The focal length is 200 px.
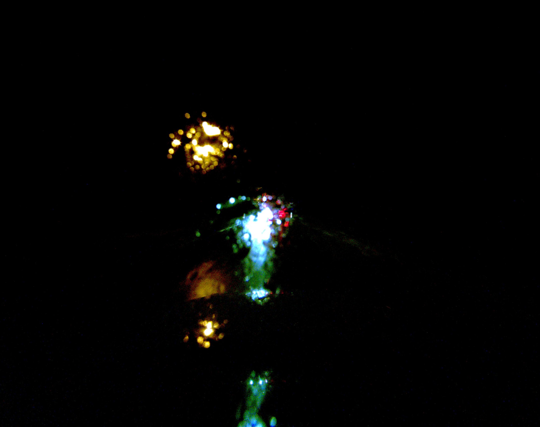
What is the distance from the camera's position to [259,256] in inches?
275

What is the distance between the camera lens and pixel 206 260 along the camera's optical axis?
6613 millimetres

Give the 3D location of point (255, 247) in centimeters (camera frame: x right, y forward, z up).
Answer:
(-79, 878, -152)

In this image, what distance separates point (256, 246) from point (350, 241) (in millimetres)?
4401

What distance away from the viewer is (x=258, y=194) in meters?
71.7

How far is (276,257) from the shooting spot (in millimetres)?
6952

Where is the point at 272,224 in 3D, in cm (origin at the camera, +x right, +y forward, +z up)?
(-11, 2534, -150)

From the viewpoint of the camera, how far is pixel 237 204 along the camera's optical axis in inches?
1583

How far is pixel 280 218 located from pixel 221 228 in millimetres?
9358

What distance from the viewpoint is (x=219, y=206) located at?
53103mm

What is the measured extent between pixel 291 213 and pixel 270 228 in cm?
1573

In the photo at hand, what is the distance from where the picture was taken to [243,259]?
682cm

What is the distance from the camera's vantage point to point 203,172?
173ft

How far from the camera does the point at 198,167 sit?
15.6 m

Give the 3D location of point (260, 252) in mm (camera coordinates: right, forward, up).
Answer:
(-520, 7639, -1500)
